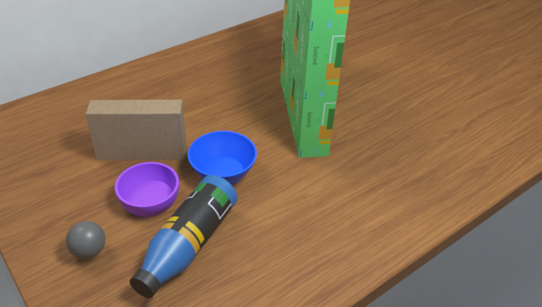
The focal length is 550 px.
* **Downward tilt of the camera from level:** 42 degrees
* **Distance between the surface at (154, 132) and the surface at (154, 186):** 0.071 m
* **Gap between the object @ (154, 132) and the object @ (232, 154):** 0.014 m
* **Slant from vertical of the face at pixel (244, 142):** 21 degrees
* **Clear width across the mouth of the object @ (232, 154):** 0.085 m
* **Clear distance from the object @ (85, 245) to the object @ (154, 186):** 0.041 m
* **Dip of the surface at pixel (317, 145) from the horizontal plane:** 90 degrees
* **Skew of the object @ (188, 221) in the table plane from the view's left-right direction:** 63 degrees
